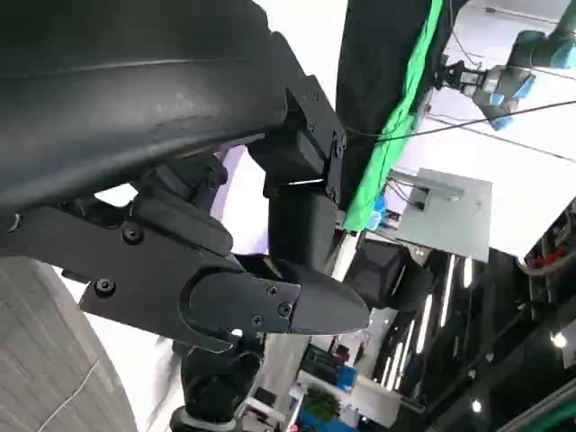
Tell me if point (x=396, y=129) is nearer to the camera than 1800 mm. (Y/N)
Y

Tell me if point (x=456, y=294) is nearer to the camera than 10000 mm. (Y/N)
Y

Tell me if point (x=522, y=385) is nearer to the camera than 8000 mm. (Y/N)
Y

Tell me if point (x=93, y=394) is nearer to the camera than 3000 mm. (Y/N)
Y

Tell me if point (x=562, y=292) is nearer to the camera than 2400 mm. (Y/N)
N

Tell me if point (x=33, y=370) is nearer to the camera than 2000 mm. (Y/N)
Y

